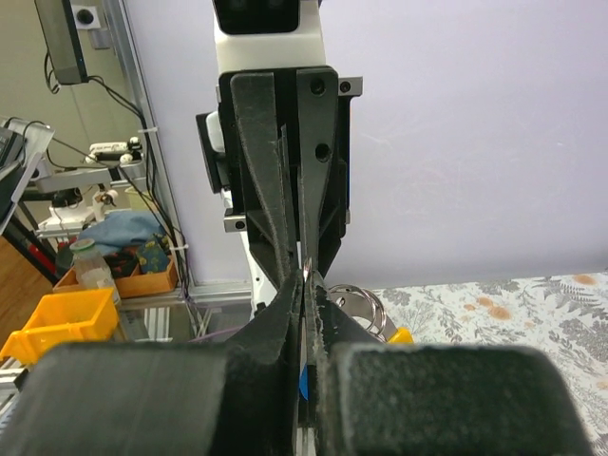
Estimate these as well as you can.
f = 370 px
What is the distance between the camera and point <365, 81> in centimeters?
70.3 centimeters
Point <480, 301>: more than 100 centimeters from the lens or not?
no
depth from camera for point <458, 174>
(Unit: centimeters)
78.1 centimeters
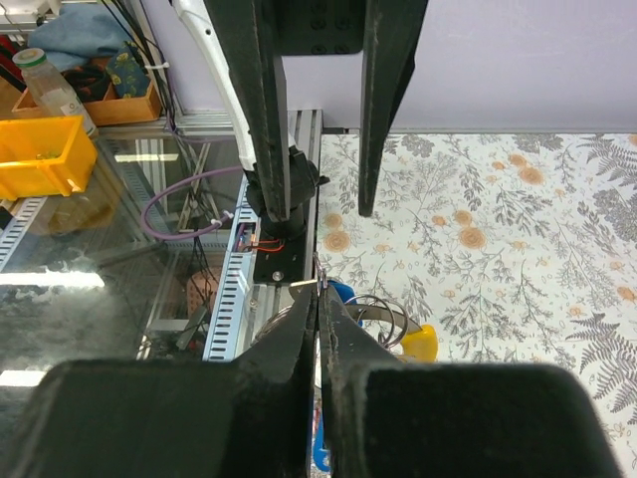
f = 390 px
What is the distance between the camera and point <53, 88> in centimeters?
64.9 centimeters
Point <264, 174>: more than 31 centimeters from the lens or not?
no
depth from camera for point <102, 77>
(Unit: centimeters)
75.9 centimeters
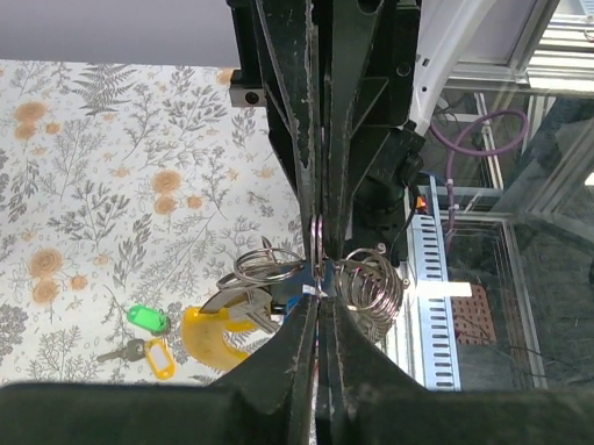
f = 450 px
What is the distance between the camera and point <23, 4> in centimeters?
76.4 centimeters
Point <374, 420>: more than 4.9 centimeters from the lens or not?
no
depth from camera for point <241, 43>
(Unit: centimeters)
19.2 centimeters
